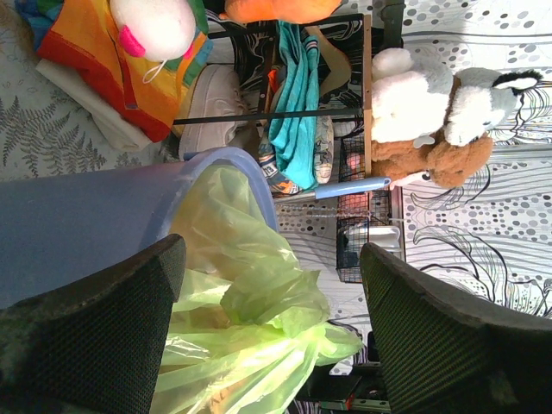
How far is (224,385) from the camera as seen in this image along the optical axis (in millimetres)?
183

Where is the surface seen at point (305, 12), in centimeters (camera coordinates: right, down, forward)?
(4.5, -30.6, 50.9)

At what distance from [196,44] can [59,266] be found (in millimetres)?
525

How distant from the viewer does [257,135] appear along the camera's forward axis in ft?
2.137

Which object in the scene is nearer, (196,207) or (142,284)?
(142,284)

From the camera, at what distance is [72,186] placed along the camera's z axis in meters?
0.227

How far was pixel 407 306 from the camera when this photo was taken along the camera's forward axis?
0.322 ft

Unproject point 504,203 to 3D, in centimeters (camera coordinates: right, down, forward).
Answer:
(59.2, -2.5, 86.1)

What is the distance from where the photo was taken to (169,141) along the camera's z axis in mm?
634

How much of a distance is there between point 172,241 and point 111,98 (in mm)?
376

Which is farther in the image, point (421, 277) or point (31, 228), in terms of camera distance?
point (31, 228)

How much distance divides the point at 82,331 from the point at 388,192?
932mm

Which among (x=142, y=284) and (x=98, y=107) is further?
(x=98, y=107)

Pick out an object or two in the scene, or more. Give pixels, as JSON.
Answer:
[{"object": "bag", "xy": [250, 293]}]

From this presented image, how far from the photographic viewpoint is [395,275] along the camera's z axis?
10.9 cm

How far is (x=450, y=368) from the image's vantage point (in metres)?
0.074

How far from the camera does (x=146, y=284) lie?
10.7 cm

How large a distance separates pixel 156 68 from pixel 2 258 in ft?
1.263
